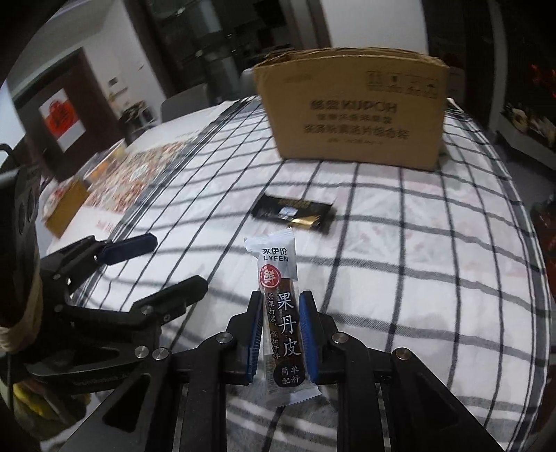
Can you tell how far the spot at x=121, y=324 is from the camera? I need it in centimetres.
7.8 centimetres
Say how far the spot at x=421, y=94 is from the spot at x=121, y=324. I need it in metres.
0.309 metres
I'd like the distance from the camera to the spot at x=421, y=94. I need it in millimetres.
151 millimetres
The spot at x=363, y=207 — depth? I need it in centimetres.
22.2 centimetres
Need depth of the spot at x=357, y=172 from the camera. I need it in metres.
0.259 metres
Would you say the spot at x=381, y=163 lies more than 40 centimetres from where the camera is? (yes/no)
No
